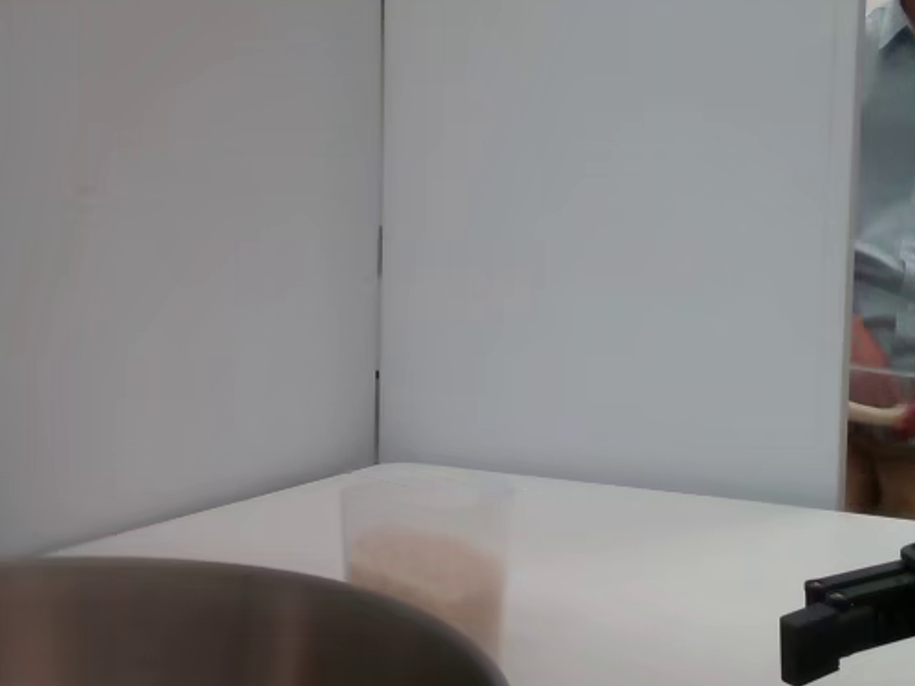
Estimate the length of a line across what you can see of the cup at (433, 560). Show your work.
Physical size ≈ 6.4 cm
Edges: (346, 554), (506, 566)
Size in pixels = sqrt((506 - 346)^2 + (566 - 554)^2) = 160 px
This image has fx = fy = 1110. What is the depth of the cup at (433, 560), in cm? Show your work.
Distance = focal length * physical size / size in pixels = 1110 * 6.4 / 160 = 44.4 cm
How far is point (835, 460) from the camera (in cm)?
79.9
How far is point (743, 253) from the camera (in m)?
0.82
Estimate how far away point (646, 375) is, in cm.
86.1
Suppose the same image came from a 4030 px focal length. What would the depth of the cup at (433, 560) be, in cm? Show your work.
Distance = focal length * physical size / size in pixels = 4030 * 6.4 / 160 = 161.2 cm
